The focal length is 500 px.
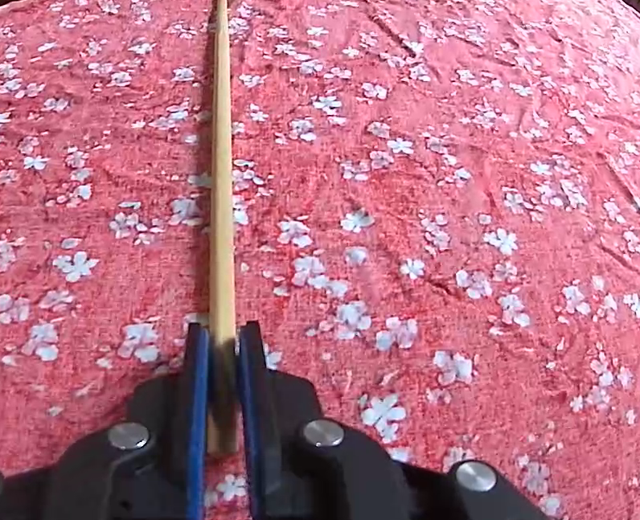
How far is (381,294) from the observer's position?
0.469ft

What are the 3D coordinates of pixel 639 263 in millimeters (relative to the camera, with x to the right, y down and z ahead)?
(129, 4, 168)

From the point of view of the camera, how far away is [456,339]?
13.8 centimetres

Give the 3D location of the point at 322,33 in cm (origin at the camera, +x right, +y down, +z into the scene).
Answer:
(0.5, -11.3, 23.1)

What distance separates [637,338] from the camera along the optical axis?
0.480 feet

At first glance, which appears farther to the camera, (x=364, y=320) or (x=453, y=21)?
(x=453, y=21)

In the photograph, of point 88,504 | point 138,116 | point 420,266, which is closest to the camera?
point 88,504

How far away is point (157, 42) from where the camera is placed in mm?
208

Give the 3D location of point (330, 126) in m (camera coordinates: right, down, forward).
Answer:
(0.005, -0.051, 0.186)

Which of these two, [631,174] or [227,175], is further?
[631,174]

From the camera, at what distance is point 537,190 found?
0.182 m

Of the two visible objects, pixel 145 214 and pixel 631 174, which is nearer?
pixel 145 214

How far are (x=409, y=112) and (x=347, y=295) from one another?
97 mm

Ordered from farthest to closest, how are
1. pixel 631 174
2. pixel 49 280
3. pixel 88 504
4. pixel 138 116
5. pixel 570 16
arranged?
1. pixel 570 16
2. pixel 631 174
3. pixel 138 116
4. pixel 49 280
5. pixel 88 504

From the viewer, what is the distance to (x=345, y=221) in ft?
0.518

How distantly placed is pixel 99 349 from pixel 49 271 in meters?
0.031

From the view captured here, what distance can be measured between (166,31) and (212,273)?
5.76 inches

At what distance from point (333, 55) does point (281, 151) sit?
0.076m

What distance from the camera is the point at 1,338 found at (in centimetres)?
11.4

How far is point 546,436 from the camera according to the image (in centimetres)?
12.3

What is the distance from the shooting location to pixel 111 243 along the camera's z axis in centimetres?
13.9

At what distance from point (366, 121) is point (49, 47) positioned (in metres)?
0.156

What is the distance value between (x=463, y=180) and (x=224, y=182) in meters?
0.088
